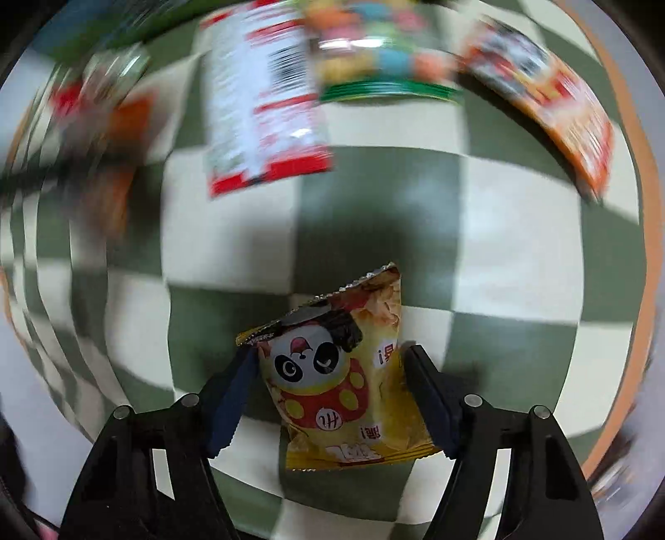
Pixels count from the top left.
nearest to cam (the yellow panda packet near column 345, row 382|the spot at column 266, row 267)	The yellow panda packet near column 345, row 382
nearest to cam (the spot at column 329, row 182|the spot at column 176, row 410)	The spot at column 176, row 410
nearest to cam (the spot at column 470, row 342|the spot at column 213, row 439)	The spot at column 213, row 439
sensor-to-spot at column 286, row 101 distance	11.1 centimeters
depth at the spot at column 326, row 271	12.9 centimeters
